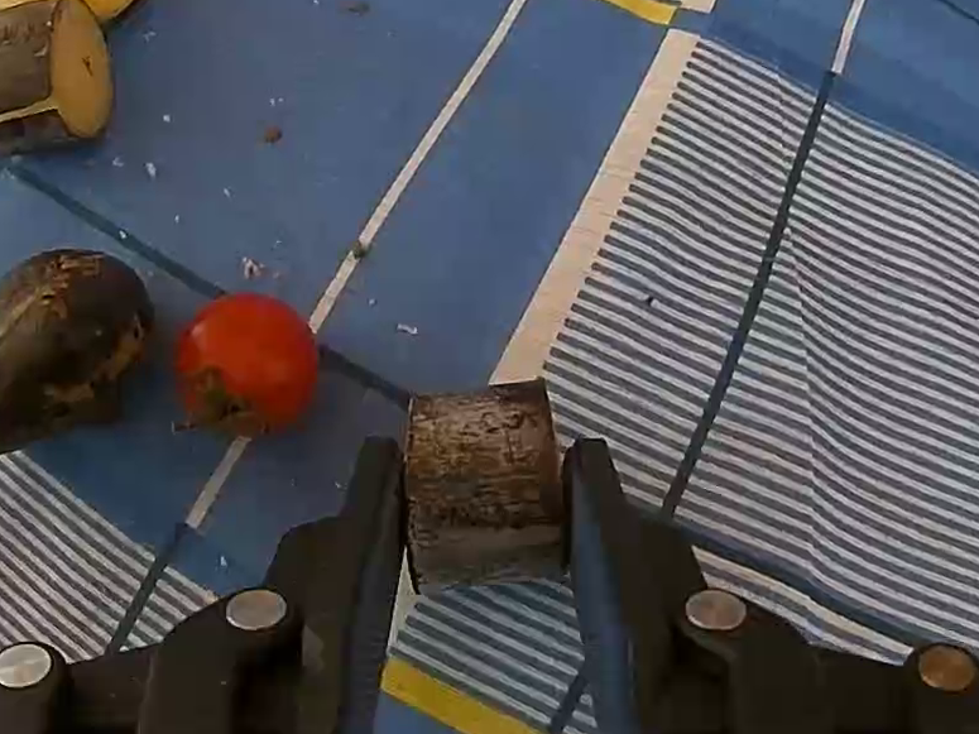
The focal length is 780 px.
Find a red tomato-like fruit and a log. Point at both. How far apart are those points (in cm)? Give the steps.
Red tomato-like fruit: at (249, 350), depth ≈ 12.6 cm
Log: at (481, 452), depth ≈ 11.4 cm
Offset across the image ≈ 4.1 cm
Depth offset = 12.6 - 11.4 = 1.2 cm
Total distance = √(offset across the image² + depth offset²) = √(4.1² + 1.2²) = 4.3 cm
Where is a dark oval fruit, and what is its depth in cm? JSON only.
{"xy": [39, 361], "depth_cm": 11.1}
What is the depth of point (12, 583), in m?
0.127
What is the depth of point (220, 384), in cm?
12.4
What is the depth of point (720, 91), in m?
0.170
